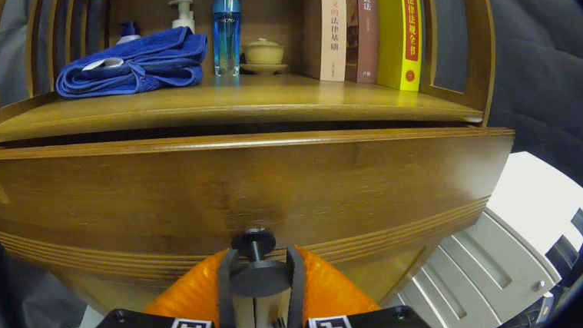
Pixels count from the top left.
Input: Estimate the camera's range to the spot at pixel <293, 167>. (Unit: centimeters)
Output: 12.9
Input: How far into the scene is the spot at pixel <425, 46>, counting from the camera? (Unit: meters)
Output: 0.284
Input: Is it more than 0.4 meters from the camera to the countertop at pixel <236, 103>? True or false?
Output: false
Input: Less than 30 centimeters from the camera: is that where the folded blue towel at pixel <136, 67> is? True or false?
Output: true
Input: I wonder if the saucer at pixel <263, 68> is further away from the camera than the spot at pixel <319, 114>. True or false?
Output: true
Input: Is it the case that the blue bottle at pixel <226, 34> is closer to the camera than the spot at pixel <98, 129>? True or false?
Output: false
